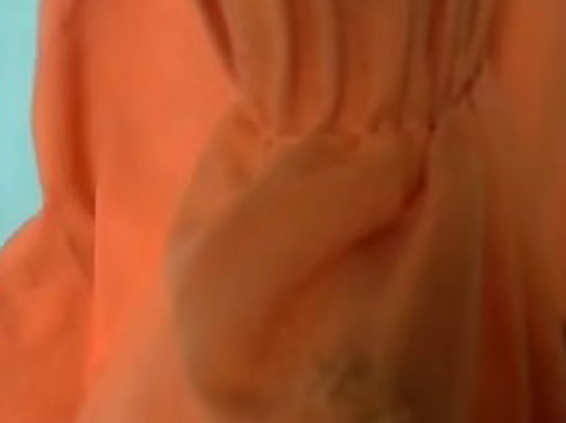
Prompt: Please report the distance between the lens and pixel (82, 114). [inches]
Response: Roughly 6.7 inches.

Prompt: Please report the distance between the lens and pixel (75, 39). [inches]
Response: Roughly 6.7 inches.

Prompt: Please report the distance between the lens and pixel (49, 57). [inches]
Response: Roughly 6.8 inches.

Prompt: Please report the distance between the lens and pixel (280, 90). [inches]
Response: Roughly 2.9 inches.

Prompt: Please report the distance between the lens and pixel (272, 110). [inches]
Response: Roughly 3.0 inches.

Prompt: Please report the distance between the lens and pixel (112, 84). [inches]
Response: Roughly 6.6 inches.

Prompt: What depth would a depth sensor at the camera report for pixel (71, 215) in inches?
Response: About 7.0 inches.

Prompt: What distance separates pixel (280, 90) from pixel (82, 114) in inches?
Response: approx 4.1 inches

